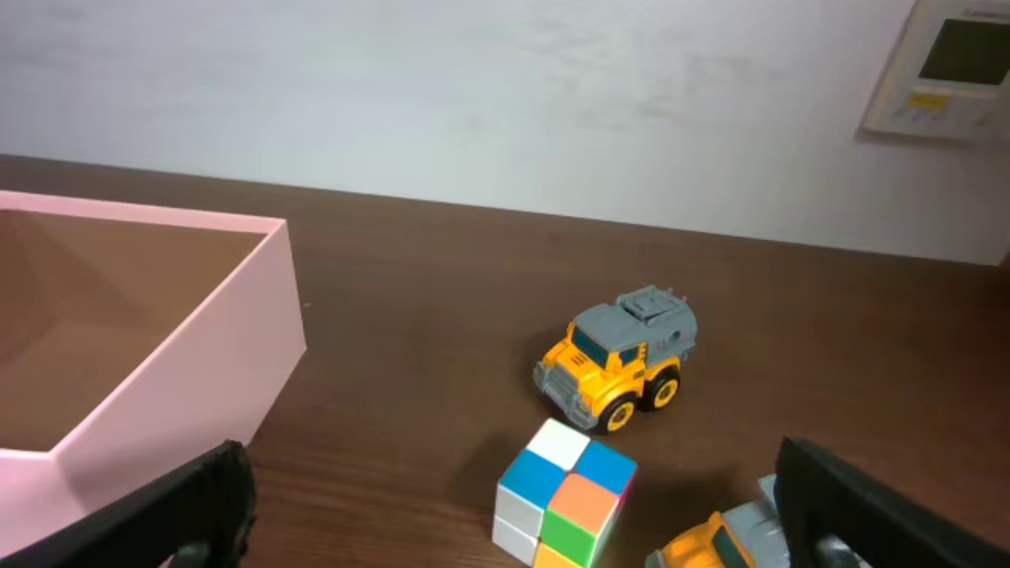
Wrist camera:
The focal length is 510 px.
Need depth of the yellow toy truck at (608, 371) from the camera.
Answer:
30.2 centimeters
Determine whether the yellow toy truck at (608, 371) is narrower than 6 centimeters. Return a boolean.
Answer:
false
